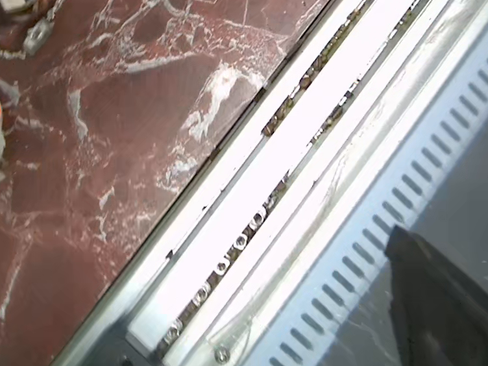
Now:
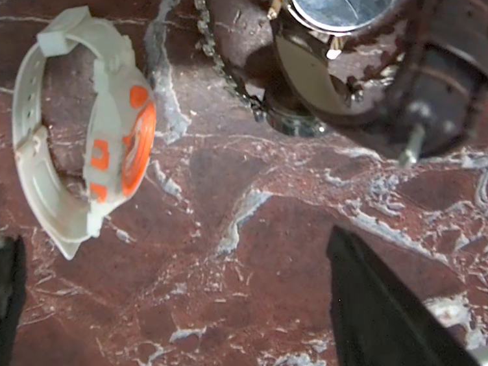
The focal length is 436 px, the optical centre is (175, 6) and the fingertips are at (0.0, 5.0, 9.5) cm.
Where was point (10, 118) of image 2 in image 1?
out of view
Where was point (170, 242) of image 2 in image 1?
[56, 151]
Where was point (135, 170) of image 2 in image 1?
out of view
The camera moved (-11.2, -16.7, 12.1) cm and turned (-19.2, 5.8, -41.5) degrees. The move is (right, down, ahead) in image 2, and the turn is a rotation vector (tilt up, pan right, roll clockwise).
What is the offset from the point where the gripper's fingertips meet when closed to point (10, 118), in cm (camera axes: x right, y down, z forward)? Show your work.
Same point in image 1: out of view, so can't triangulate
Estimated depth ≈ 14.4 cm
Right of the camera ≈ -5.5 cm
Down from the camera ≈ 3.5 cm
Offset = (right, down, depth) - fingertips = (-5.5, 3.5, 14.4) - (0.0, 5.0, 9.5) = (-5.5, -1.5, 4.9) cm
Between the fingers? no
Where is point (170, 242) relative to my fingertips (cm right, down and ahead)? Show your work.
Same point in image 1: (56, 151)
Lens distortion: small
Without the rotation = (56, 151) rotated by (19.2, -5.8, 41.5) degrees = (-4, -117)
Parallax in y = -117 - 242 = -359 px
Pixels from centre = -117 - 6 = -123 px
Depth = (focal length · move down - pixels from centre · move ahead) / parallax = (436 · (-16.7) - (-123) · 12.1) / (-359) = (-7281.2 - (-1488.3)) / (-359) = -5792.9 / (-359) = 16.1 cm
Right of the camera ≈ -0.2 cm
Down from the camera ≈ 8.2 cm
Offset = (right, down, depth) - fingertips = (-0.2, 8.2, 16.1) - (0.0, 5.0, 9.5) = (-0.2, 3.2, 6.6) cm
Between the fingers? no
